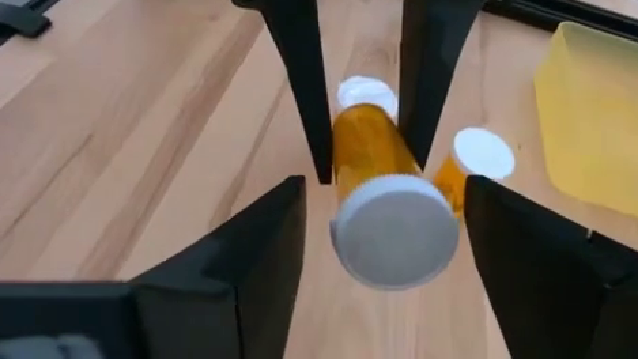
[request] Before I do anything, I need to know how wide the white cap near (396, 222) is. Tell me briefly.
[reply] Probably around 25 mm.
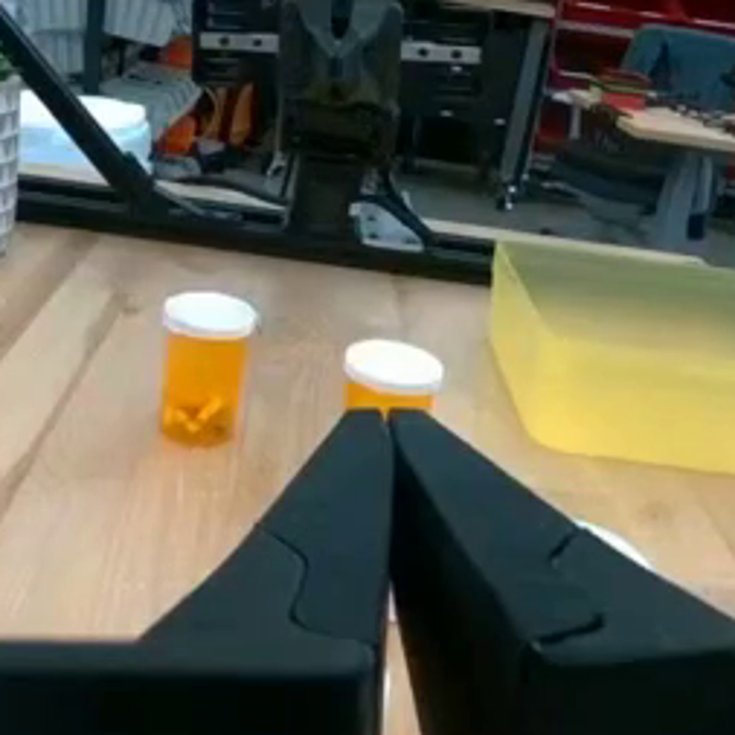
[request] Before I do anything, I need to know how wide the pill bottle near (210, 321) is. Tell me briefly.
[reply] Probably around 37 mm.
